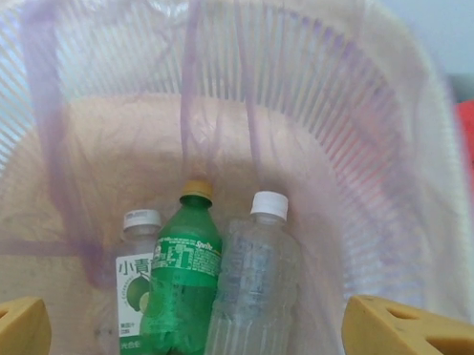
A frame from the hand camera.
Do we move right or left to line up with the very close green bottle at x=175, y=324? Left
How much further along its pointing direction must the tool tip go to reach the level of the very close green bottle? 0.159m
